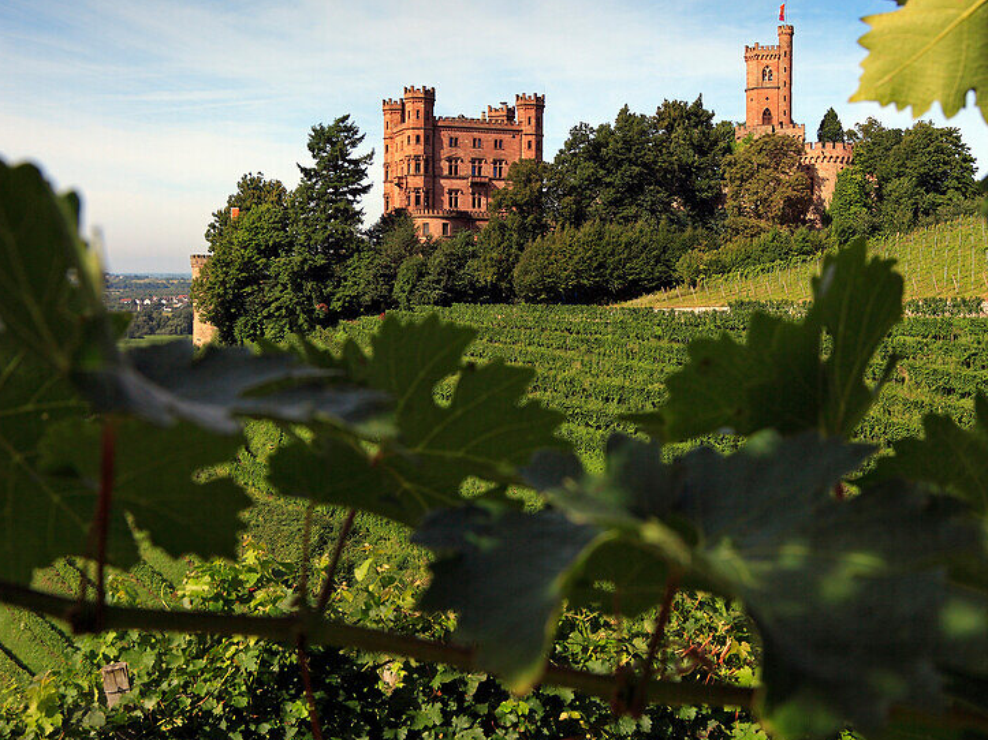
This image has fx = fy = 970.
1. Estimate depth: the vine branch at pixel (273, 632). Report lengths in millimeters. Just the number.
319
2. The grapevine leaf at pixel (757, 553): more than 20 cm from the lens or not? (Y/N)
Y
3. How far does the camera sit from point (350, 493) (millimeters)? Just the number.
325
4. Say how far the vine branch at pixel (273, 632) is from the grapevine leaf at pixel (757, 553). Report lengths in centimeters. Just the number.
16.1
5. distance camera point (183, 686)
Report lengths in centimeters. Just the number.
46.7
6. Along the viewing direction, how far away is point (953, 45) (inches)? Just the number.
13.4
